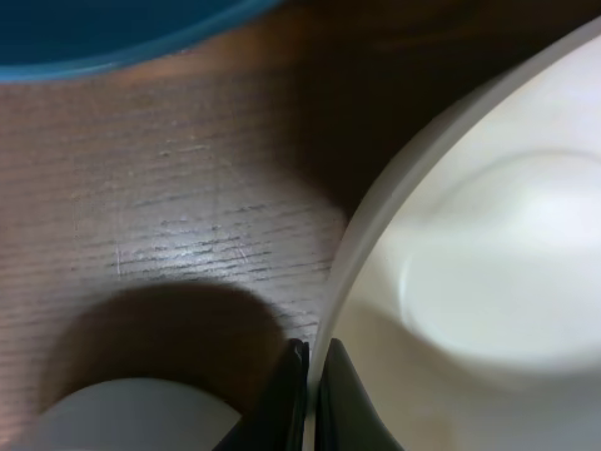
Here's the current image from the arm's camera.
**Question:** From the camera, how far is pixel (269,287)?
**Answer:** Pixel (269,287) appears at a camera distance of 14.4 cm.

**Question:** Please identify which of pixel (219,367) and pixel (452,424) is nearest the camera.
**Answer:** Of pixel (219,367) and pixel (452,424), the one in front from the camera's view is pixel (452,424).

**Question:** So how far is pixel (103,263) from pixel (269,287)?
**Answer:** Going straight from pixel (103,263) to pixel (269,287) covers 5.8 cm.

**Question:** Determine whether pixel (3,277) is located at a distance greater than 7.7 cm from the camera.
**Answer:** yes

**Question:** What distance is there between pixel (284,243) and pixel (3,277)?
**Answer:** The segment joining pixel (284,243) and pixel (3,277) has a length of 9.9 cm.

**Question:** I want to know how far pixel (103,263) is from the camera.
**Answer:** The depth of pixel (103,263) is 14.1 cm.

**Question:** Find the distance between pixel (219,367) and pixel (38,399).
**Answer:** The actual distance between pixel (219,367) and pixel (38,399) is close to 7.3 cm.

